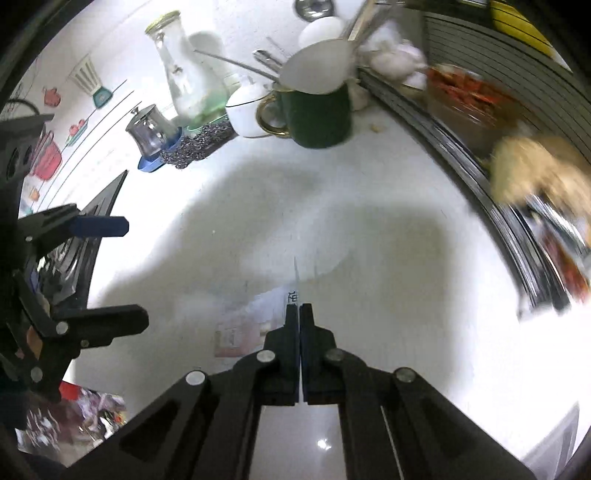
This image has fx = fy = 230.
1. How far away does the spot at (297, 130) sit from the point where this was shot? Tell me briefly.
Somewhere near 10.0 in.
2. What is the true 3D distance from the spot at (465, 342) to the spot at (447, 180)? Tell me briefly.
About 6.3 in.
3. Which one is closer to the lens, the spot at (447, 180) or the spot at (300, 331), in this image? Tell me briefly.
Pretty sure it's the spot at (300, 331).
4. Checking: how far is the spot at (388, 269) from my camera right now? Tell me briefly.
Looks like 6.6 in.
5. Tell me how far into the scene the spot at (465, 342) sits, measured from the camera. Tell me briefly.
About 4.9 in from the camera.
6. How far away from the viewer does the spot at (189, 139) sit? Tell me briefly.
Estimated at 12.5 in.
7. Estimate depth: the spot at (383, 389). Tell me briefly.
About 2.6 in from the camera.
